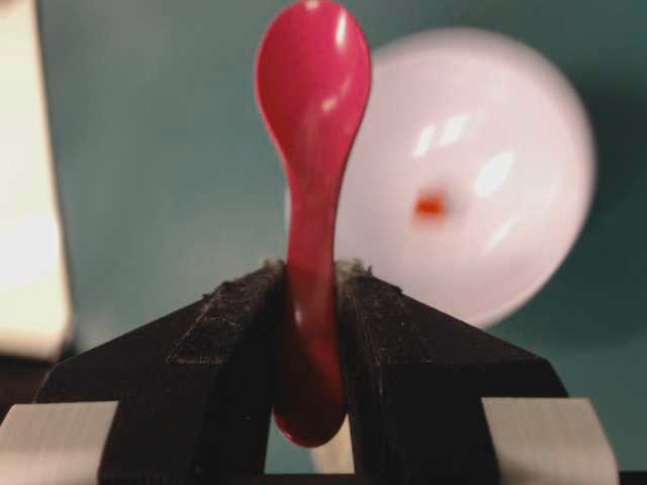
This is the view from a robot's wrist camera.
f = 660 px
Q1. Which of these two is further from the camera: point (332, 109), point (105, 175)?
A1. point (105, 175)

Q2. Which of these two is further from the camera: point (344, 465), point (302, 439)?
A2. point (344, 465)

Q3. Which of these two is further from the camera: point (188, 121), point (368, 372)?
A3. point (188, 121)

Q4. Point (15, 103) — depth in cm? A rough figure will do. Say it as you would aloud.
A4. fifty-nine centimetres

